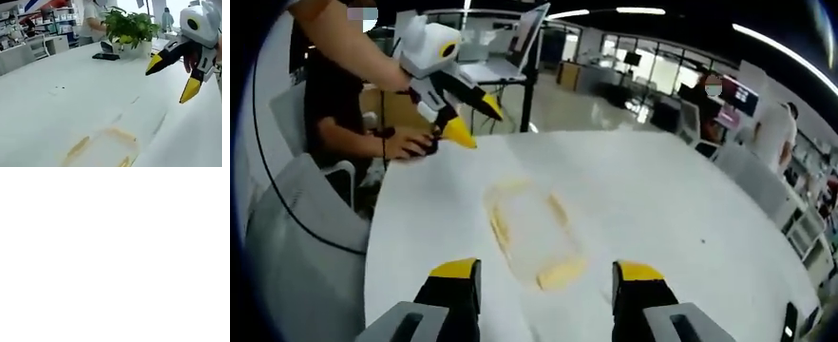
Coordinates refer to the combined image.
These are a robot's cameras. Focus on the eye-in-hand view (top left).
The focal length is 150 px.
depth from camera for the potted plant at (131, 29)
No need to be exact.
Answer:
33 in
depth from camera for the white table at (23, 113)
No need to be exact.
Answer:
15 in
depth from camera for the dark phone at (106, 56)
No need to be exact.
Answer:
36 in
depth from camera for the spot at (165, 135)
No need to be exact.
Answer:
12 in
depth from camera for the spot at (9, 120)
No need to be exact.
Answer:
14 in
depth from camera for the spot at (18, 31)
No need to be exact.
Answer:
143 in
